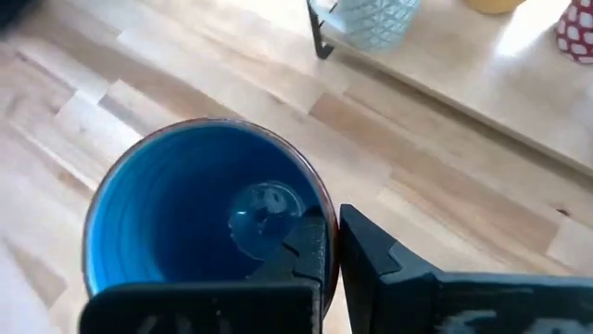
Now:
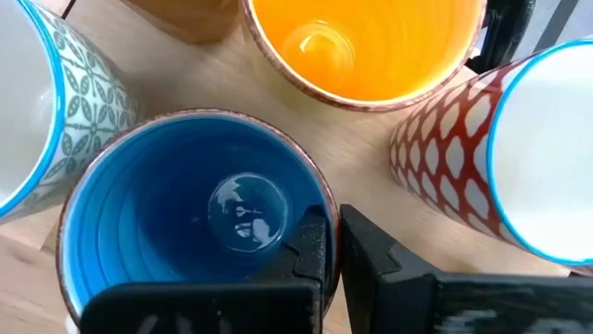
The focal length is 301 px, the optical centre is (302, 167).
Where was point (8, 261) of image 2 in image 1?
[290, 118]
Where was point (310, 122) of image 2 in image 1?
[493, 22]
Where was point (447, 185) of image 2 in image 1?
out of view
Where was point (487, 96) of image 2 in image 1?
out of view
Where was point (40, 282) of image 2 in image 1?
[305, 133]
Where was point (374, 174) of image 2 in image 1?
[544, 51]
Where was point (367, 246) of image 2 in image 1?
on the gripper
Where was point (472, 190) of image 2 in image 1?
out of view
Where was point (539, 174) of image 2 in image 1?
out of view
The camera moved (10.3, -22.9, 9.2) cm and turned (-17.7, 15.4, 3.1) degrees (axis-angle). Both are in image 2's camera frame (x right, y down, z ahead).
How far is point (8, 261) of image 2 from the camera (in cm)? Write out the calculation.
Match in image 1: (290, 118)
Lens distortion: small
Corrected for the turn = (290, 118) rotated by (17.7, -15.4, -3.1) degrees = (193, 11)
Disparity in y = 11 - 261 = -250 px
Pixels from centre = 11 - 167 = -156 px
Depth = (focal length × move down - pixels from centre × move ahead) / disparity = (301 × (-22.9) - (-156) × 9.2) / (-250) = (-6892.9 - (-1435.2)) / (-250) = -5457.7 / (-250) = 21.8 cm
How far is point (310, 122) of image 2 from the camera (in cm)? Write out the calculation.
Match in image 1: (493, 22)
Lens distortion: small
Corrected for the turn = (493, 22) rotated by (17.7, -15.4, -3.1) degrees = (411, -95)
Disparity in y = -95 - 122 = -217 px
Pixels from centre = -95 - 167 = -262 px
Depth = (focal length × move down - pixels from centre × move ahead) / disparity = (301 × (-22.9) - (-262) × 9.2) / (-217) = (-6892.9 - (-2410.4)) / (-217) = -4482.5 / (-217) = 20.7 cm
